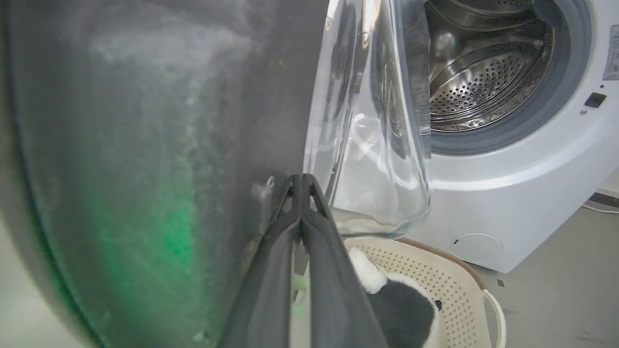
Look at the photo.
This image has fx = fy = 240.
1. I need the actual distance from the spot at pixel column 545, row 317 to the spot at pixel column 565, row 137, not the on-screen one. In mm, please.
460
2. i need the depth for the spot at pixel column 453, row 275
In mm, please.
490
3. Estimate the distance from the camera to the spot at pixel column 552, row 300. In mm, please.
574
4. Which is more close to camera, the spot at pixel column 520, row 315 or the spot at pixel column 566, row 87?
spot at pixel column 566, row 87
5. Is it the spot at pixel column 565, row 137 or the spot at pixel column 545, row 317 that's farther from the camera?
spot at pixel column 545, row 317
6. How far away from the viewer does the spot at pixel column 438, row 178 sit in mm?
527
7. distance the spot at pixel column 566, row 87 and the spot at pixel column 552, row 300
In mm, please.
565
